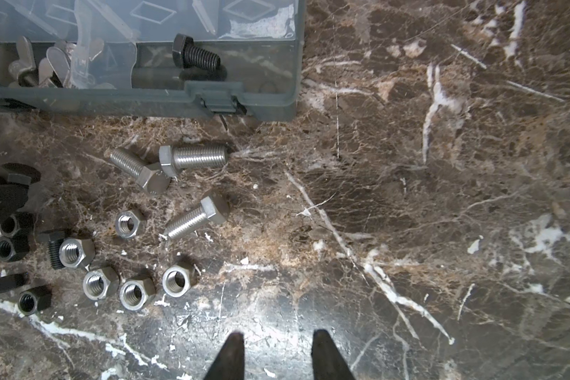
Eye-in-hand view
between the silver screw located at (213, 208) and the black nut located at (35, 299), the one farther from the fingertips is the black nut.
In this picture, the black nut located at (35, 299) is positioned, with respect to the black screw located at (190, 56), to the left.
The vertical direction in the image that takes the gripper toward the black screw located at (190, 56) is up.
